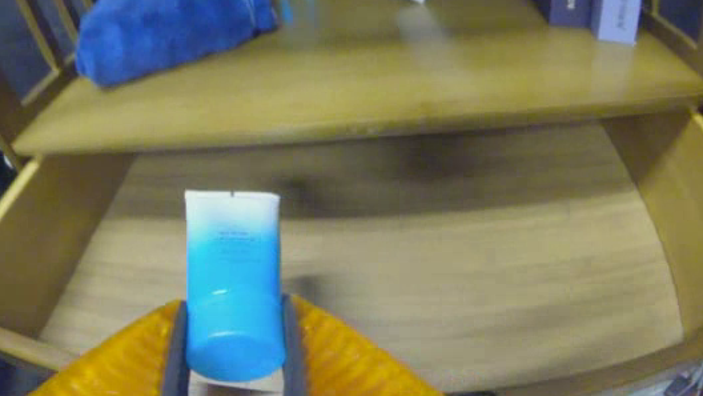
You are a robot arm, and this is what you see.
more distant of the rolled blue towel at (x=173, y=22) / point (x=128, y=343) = The rolled blue towel at (x=173, y=22).
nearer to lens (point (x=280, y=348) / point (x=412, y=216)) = Point (x=280, y=348).
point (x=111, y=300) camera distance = 0.29 m.
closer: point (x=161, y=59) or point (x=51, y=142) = Point (x=51, y=142).
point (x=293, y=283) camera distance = 0.30 m.
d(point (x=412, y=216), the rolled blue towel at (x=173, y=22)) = 0.25 m.
